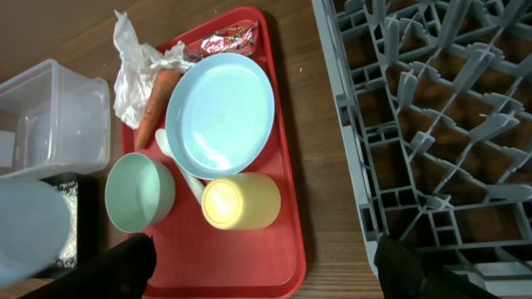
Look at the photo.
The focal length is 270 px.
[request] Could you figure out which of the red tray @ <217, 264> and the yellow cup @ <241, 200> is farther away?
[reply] The red tray.
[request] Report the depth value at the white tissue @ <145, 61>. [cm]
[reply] 42.8 centimetres.
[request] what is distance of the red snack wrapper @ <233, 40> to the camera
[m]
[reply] 0.404 metres.
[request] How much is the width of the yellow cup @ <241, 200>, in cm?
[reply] 6.1 centimetres.
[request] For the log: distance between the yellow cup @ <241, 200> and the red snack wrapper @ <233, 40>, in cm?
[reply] 25.1 centimetres.
